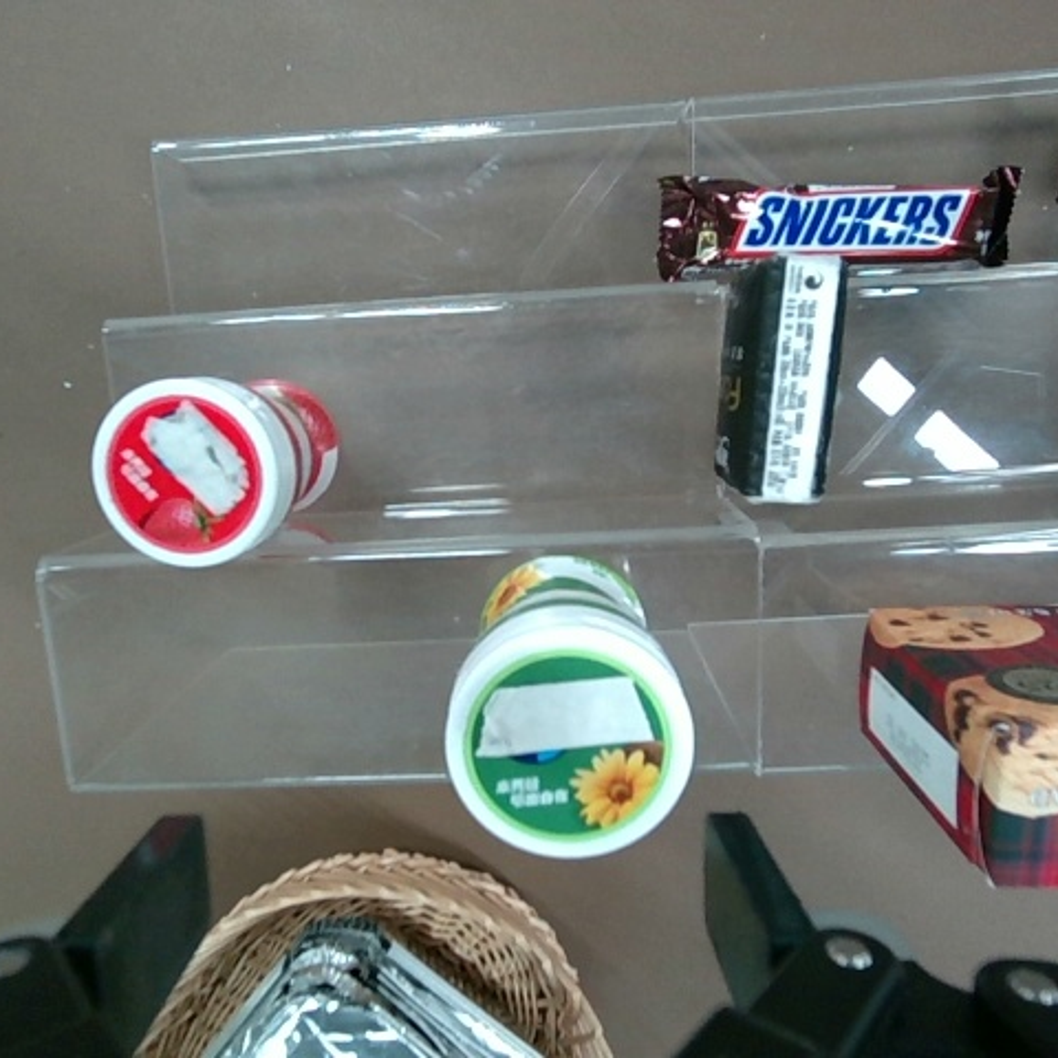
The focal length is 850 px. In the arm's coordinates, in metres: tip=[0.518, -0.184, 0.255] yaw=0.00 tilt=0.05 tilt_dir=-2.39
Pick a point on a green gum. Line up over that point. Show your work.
Green gum: at (567, 728)
Spot straight below the gripper: (474, 748)
Error right in the picture ≈ 0.020 m
Error up in the picture ≈ 0.005 m
Picture right, in the arm's axes = (cos(yaw), sin(yaw)) = (cos(0.00), sin(0.00)) = (1.000, 0.000)
Picture up, in the arm's axes = (-sin(yaw), cos(yaw)) = (0.000, 1.000)
Move = error right × picture right + error up × picture up = 0.020 × (1.000, 0.000) + 0.005 × (0.000, 1.000) = (0.020, 0.005) m
Target = tip + move = (0.518, -0.184) + (0.020, 0.005) = (0.538, -0.179) m
Length of the move = √(0.020² + 0.005²) = 0.021 m
Lined up before the move (within 0.02 m)? 0.021 ≥ 0.02, so no
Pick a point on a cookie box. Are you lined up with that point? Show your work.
Cookie box: at (1043, 737)
Spot straight below the gripper: (474, 748)
Error right in the picture ≈ 0.122 m
Error up in the picture ≈ 0.002 m
Picture right, in the arm's axes = (cos(yaw), sin(yaw)) = (cos(0.00), sin(0.00)) = (1.000, 0.000)
Picture up, in the arm's axes = (-sin(yaw), cos(yaw)) = (0.000, 1.000)
Move = error right × picture right + error up × picture up = 0.122 × (1.000, 0.000) + 0.002 × (0.000, 1.000) = (0.122, 0.002) m
Target = tip + move = (0.518, -0.184) + (0.122, 0.002) = (0.640, -0.182) m
Length of the move = √(0.122² + 0.002²) = 0.122 m
Lined up (within 0.02 m)? 0.122 ≥ 0.02, so no
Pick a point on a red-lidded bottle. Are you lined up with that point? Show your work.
Red-lidded bottle: at (199, 470)
Spot straight below the gripper: (474, 748)
Error right in the picture ≈ -0.083 m
Error up in the picture ≈ 0.057 m
Picture right, in the arm's axes = (cos(yaw), sin(yaw)) = (cos(0.00), sin(0.00)) = (1.000, 0.000)
Picture up, in the arm's axes = (-sin(yaw), cos(yaw)) = (0.000, 1.000)
Move = error right × picture right + error up × picture up = -0.083 × (1.000, 0.000) + 0.057 × (0.000, 1.000) = (-0.083, 0.057) m
Target = tip + move = (0.518, -0.184) + (-0.083, 0.057) = (0.435, -0.127) m
Length of the move = √((-0.083)² + 0.057²) = 0.101 m
Lined up (within 0.02 m)? 0.101 ≥ 0.02, so no
